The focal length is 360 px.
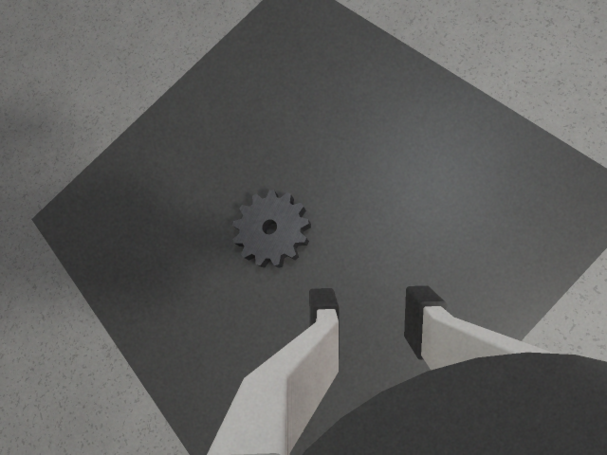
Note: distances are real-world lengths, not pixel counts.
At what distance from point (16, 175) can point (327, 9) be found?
313 mm

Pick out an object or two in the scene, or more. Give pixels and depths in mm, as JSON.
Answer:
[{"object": "gear", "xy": [277, 240], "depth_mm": 247}]

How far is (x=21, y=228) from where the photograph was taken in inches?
12.09

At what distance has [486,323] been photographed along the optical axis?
0.216 metres

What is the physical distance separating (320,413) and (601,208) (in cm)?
21.5

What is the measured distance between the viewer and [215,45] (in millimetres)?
320

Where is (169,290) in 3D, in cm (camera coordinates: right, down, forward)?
(-9.9, 4.6, 26.4)

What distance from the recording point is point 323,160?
267mm

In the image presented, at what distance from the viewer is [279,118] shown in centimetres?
28.5

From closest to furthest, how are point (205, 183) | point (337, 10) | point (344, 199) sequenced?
1. point (344, 199)
2. point (205, 183)
3. point (337, 10)

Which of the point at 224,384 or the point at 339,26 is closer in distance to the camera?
the point at 224,384

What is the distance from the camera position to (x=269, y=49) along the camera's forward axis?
0.306 meters

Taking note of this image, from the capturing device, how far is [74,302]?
27.7 centimetres

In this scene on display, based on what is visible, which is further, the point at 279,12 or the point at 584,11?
the point at 279,12

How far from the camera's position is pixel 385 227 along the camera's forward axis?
0.244 meters

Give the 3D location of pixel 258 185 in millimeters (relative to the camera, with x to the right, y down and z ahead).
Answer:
(-34, -32, 273)

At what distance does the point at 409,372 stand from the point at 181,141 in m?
0.243

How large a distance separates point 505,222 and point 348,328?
0.121m
